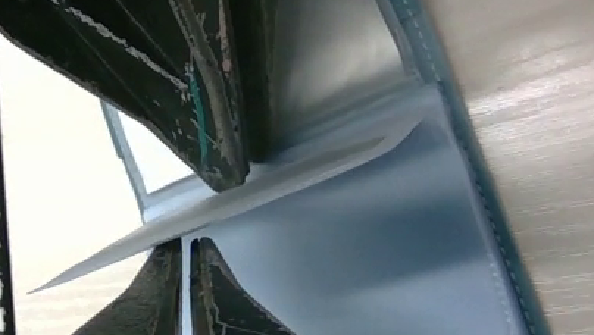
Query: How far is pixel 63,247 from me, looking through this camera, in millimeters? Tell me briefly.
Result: From the viewpoint of this photo, pixel 63,247 is 221 mm away.
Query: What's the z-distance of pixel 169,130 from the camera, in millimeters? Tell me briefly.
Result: In this image, the depth of pixel 169,130 is roughly 164 mm.
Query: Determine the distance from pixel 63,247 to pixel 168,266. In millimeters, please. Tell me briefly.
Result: The distance from pixel 63,247 to pixel 168,266 is 120 mm.
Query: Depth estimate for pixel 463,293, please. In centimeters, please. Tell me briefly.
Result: From where the picture was taken, pixel 463,293 is about 15.5 cm away.
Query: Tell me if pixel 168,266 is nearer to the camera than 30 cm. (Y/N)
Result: Y
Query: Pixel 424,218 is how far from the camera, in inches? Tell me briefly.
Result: The camera sees pixel 424,218 at a depth of 6.3 in.
